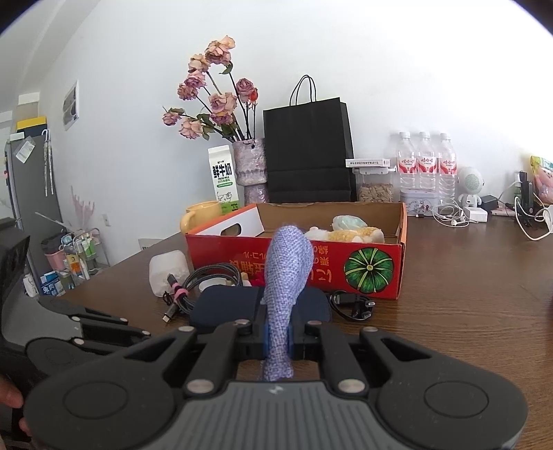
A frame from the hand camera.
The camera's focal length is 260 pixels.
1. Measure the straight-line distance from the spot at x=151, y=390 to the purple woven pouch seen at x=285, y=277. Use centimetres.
Around 8.9 cm.
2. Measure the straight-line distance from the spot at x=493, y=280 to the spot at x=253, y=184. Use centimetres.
Around 70.6 cm.
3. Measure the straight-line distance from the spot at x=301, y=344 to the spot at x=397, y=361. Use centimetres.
Around 3.9 cm.
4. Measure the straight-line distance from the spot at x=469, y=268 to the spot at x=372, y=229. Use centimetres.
Around 17.2 cm.
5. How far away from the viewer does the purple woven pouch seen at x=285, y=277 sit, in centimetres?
Around 12.9 cm.
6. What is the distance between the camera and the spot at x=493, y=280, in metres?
Around 0.266 m.
